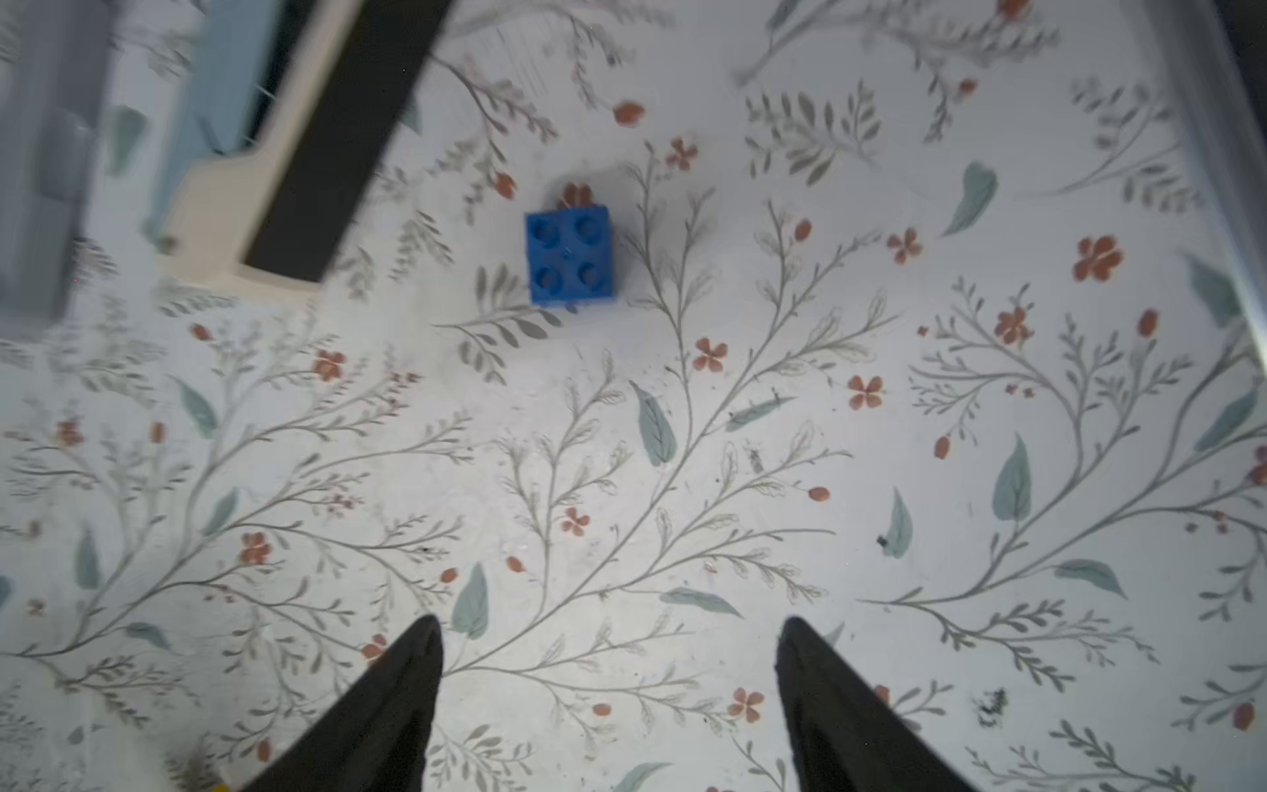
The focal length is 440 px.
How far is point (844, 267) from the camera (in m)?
0.176
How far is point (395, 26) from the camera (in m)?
0.163
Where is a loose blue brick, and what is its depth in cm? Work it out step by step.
Pixel: (569, 255)
Endpoints: (528, 259), (611, 251)
Apparent size = √((611 - 528)² + (259 - 251)²) = 83 px
Real size ≈ 3.1 cm
Depth = focal length · real size / apparent size = 440 · 3.1 / 83 = 16.4 cm
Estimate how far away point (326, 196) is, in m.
0.172
